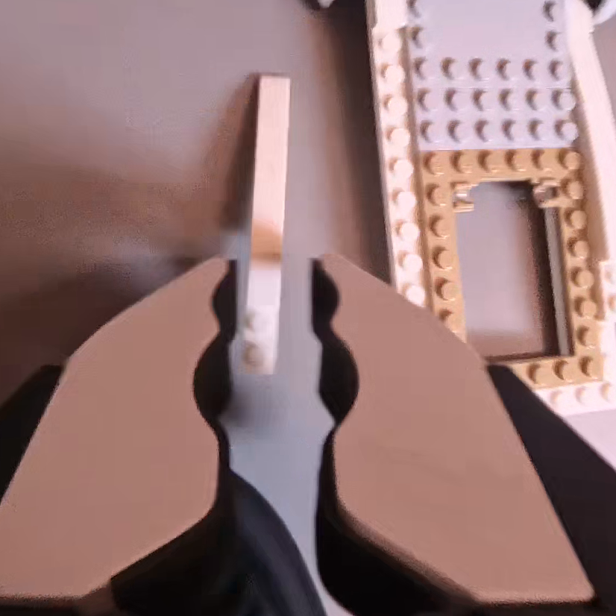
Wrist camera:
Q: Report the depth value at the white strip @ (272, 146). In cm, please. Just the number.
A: 16.0
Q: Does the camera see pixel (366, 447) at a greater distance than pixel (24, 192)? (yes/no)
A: no
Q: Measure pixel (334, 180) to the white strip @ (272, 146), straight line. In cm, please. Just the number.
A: 2.0
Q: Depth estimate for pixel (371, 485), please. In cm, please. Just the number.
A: 7.6
